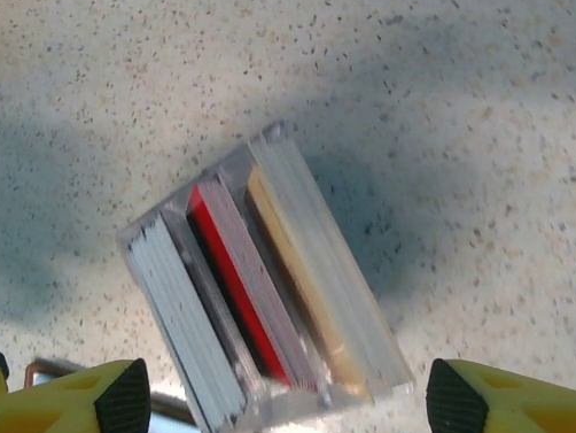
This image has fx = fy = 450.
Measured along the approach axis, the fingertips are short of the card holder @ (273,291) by 6.6 cm.
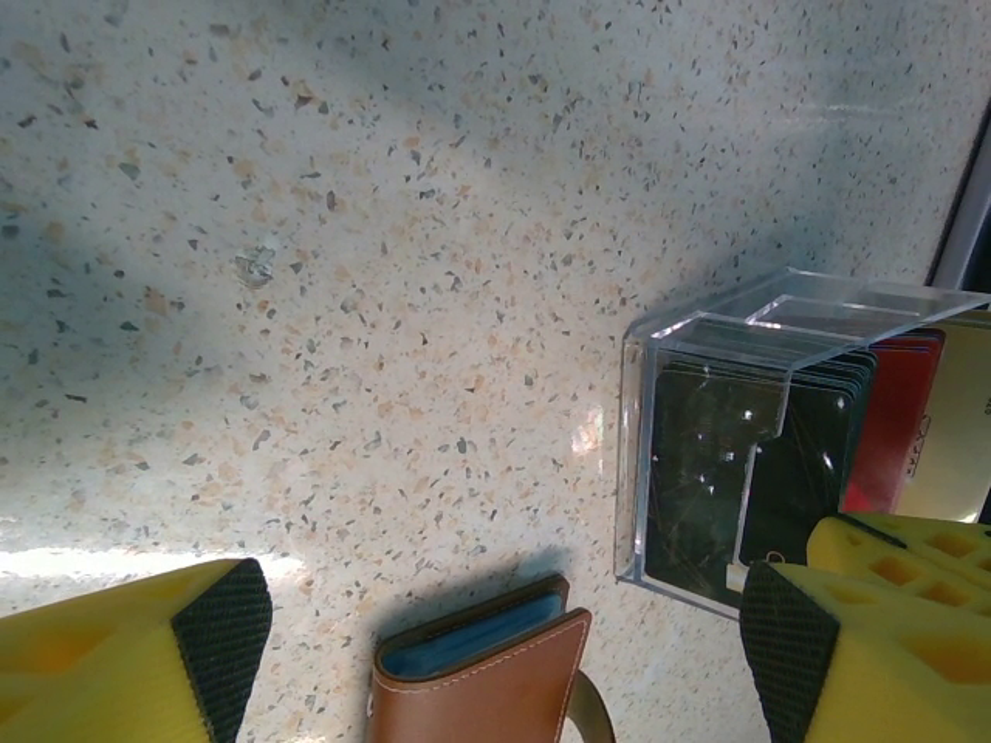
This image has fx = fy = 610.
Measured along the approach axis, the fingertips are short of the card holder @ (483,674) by 4.5 cm.
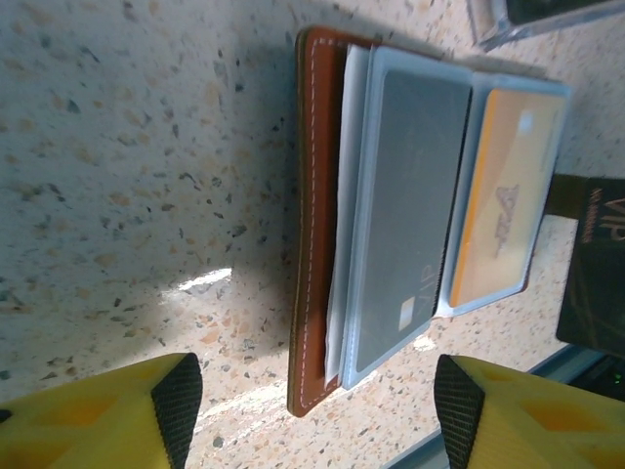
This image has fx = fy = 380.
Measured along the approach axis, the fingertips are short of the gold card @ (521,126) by 8.2 cm.
